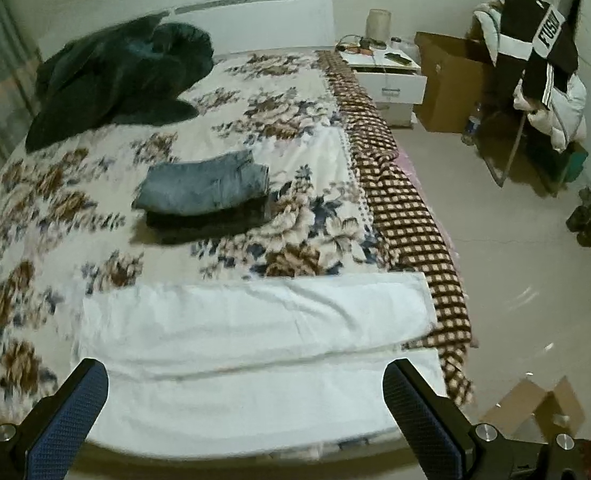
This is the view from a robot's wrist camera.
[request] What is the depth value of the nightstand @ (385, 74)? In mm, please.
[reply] 1655 millimetres.
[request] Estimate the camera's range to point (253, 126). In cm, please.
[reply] Roughly 117.5 centimetres.
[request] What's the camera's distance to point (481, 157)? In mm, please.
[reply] Depth: 1960 millimetres.
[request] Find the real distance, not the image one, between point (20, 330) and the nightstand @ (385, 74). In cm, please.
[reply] roughly 201.5 centimetres
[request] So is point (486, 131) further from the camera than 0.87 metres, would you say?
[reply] yes
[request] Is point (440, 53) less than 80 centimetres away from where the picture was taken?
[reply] no
